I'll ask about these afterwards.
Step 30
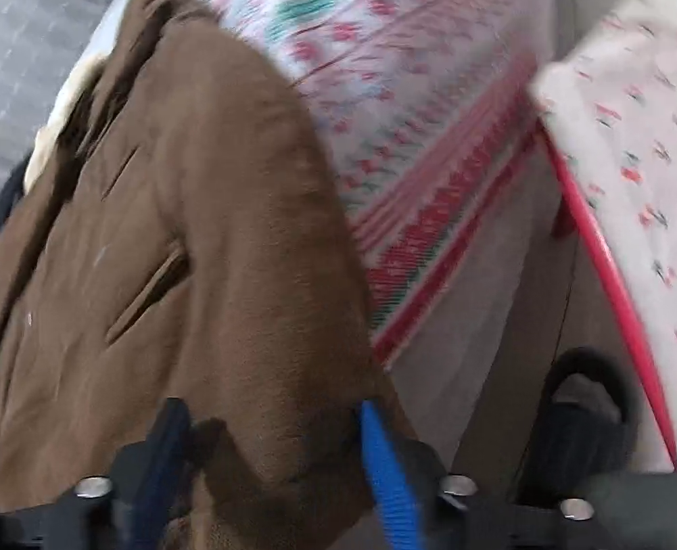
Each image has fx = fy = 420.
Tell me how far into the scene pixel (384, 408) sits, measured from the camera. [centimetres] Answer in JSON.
{"value_cm": 11.4}
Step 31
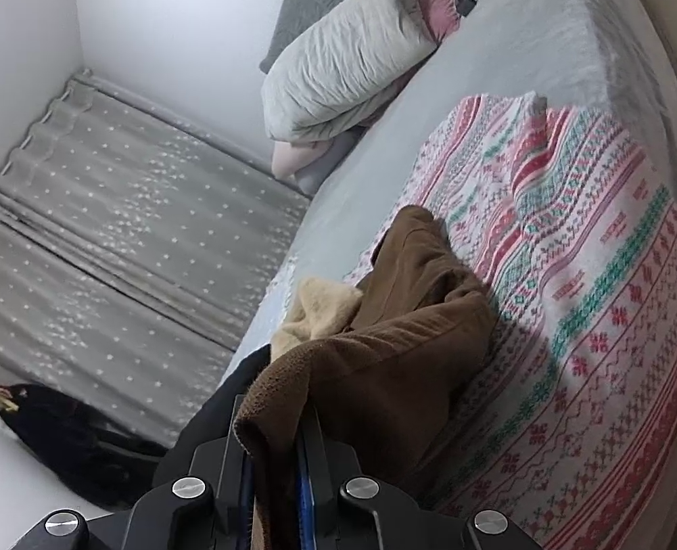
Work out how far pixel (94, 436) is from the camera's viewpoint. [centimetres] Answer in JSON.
{"value_cm": 198.2}
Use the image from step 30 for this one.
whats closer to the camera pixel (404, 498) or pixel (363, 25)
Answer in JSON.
{"value": "pixel (404, 498)"}
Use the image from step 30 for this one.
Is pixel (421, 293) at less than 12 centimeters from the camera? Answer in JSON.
{"value": false}
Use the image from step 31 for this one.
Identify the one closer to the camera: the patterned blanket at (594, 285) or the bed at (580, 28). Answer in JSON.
{"value": "patterned blanket"}
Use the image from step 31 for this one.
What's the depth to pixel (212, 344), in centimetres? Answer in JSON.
{"value_cm": 252.3}
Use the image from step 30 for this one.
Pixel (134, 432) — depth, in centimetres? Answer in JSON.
{"value_cm": 12.9}
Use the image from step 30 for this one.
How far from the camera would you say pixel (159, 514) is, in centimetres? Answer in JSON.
{"value_cm": 7.0}
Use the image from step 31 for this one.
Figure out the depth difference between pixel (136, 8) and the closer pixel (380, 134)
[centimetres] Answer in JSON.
{"value_cm": 70.6}
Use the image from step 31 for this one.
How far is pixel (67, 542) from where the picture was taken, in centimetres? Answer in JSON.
{"value_cm": 5.2}
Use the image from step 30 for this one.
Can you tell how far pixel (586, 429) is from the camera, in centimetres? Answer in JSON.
{"value_cm": 36.1}
